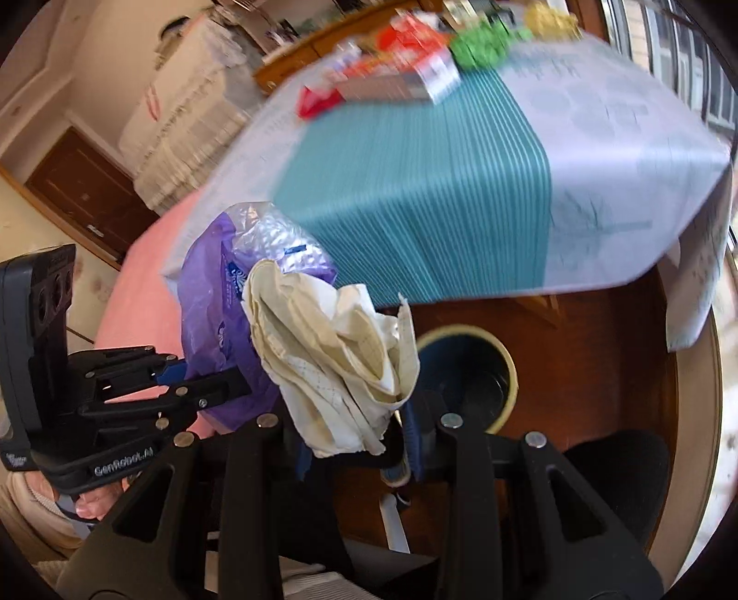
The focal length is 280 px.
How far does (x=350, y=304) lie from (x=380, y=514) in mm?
795

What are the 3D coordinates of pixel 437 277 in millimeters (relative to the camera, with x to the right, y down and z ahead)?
(60, -11, 226)

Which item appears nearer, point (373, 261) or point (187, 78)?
point (373, 261)

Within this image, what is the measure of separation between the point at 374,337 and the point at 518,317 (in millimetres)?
746

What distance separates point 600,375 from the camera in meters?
0.502

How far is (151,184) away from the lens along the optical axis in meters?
1.760

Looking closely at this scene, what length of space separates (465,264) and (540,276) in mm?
67

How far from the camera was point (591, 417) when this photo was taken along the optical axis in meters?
0.469

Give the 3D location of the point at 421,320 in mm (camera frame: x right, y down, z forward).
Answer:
(175, 88, 838)

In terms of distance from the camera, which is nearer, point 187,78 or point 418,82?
point 418,82

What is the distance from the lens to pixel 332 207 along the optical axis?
0.196 meters

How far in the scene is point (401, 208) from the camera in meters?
0.175

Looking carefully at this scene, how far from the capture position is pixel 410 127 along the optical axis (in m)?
0.200

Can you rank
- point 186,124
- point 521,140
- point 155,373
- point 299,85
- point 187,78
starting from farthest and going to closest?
point 186,124, point 187,78, point 299,85, point 521,140, point 155,373

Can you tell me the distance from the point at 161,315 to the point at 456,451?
841 millimetres

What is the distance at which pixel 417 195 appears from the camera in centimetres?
16.6

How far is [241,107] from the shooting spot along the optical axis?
1126 mm
